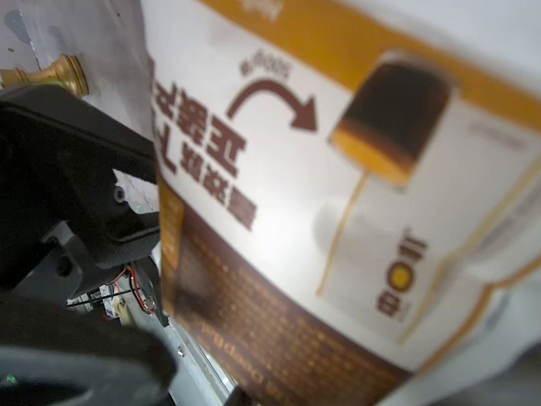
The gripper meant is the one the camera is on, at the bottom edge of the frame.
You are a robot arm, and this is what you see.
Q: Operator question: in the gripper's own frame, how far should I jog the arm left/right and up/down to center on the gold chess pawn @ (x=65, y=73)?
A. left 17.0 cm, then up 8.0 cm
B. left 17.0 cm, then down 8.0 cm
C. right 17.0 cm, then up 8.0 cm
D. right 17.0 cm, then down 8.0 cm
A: A
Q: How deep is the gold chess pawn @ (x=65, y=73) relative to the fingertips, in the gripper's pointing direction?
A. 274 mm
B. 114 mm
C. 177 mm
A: C
